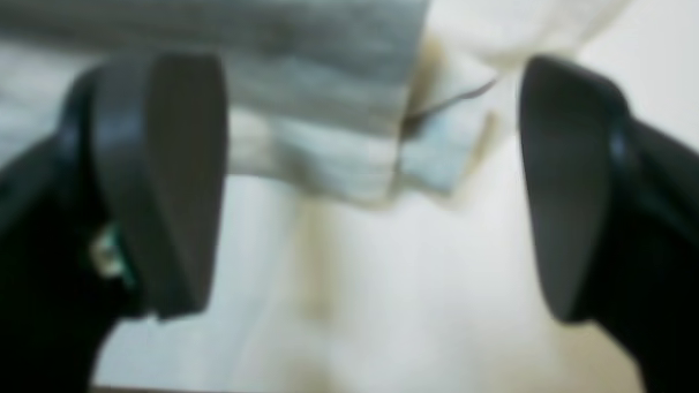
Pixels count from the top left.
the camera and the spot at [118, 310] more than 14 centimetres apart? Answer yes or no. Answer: No.
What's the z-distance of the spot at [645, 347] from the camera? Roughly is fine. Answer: Roughly 8 centimetres.
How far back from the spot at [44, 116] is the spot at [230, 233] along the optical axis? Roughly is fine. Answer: Roughly 3 centimetres.
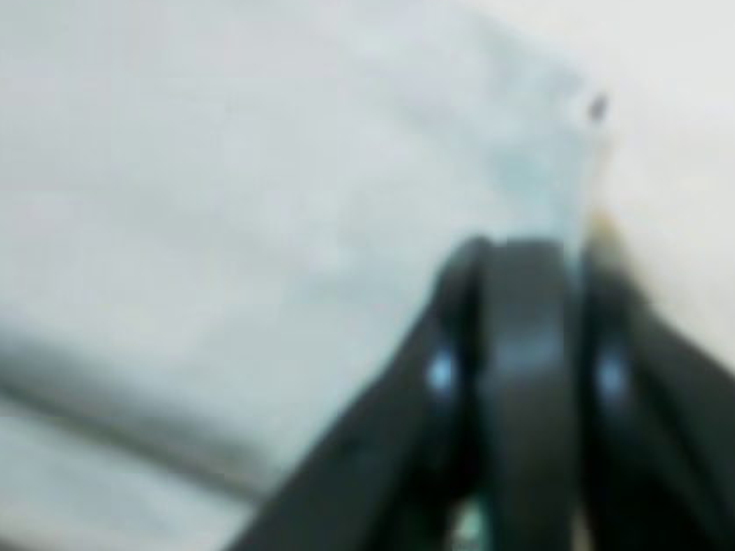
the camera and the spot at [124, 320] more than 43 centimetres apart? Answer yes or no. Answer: No.
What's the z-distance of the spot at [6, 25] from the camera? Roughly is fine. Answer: Roughly 17 centimetres.
